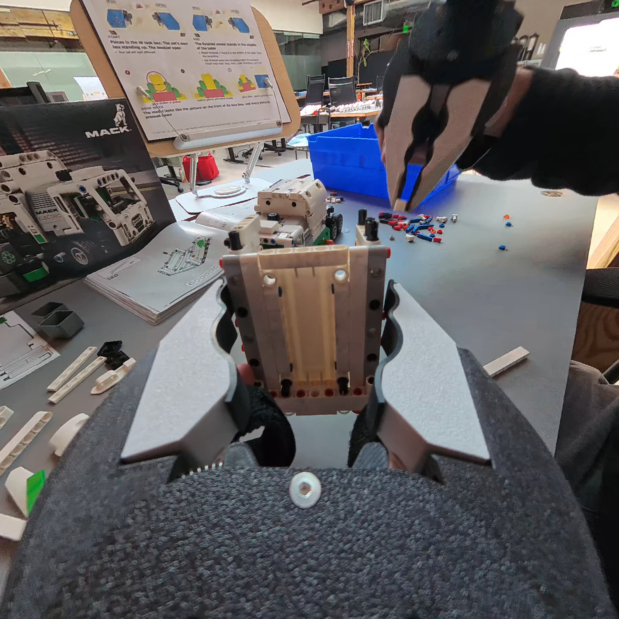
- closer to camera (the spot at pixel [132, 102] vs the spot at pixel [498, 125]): The spot at pixel [498, 125]
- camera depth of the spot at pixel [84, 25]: 15.2 inches
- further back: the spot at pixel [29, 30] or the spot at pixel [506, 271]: The spot at pixel [29, 30]
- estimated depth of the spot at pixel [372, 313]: 4.8 inches
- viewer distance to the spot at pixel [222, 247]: 14.7 inches
